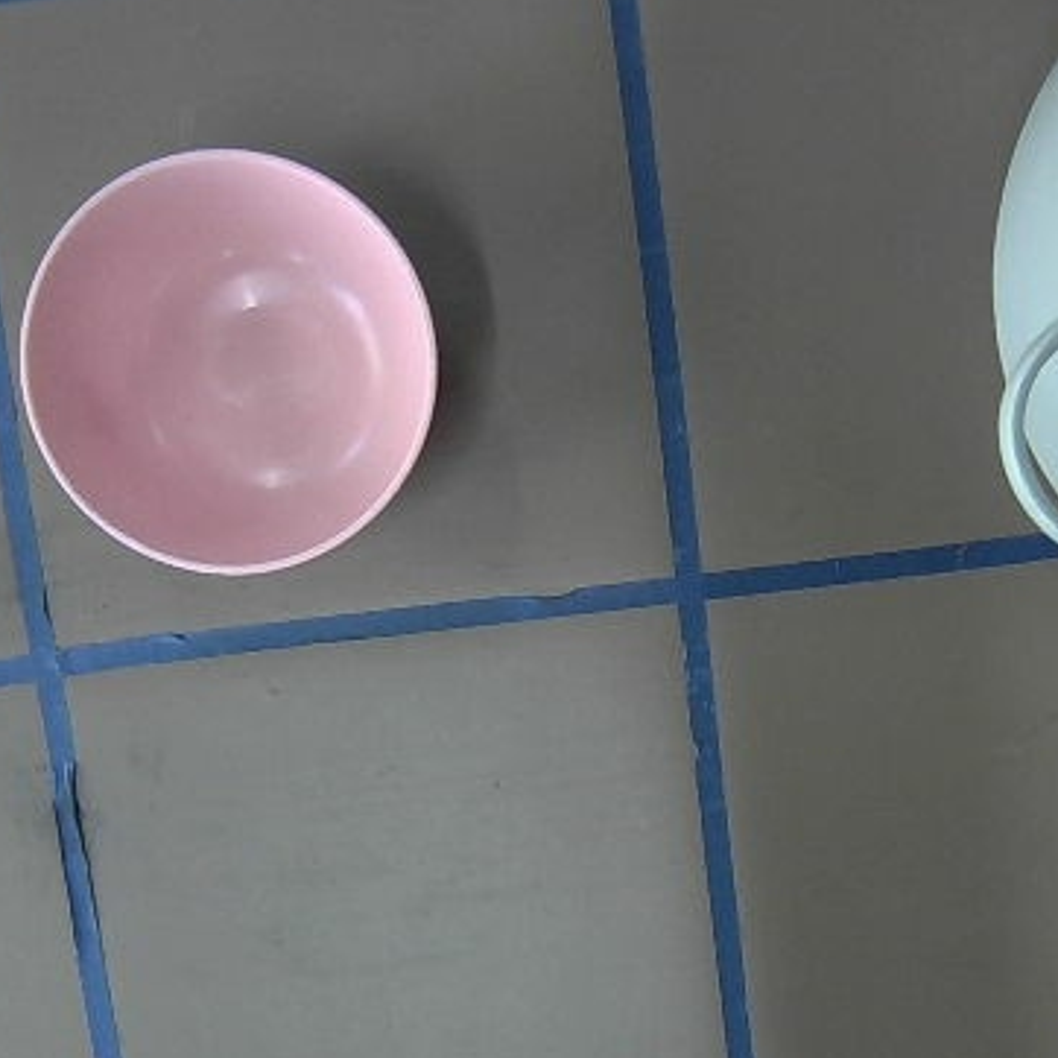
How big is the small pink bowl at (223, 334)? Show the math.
Physical size ≈ 13.4 cm
Edge pixels: (227, 150), (227, 571)
Apparent size = 571 − 150 = 421 px
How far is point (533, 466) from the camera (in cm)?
48.9
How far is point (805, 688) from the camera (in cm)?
49.6
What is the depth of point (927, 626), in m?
0.49
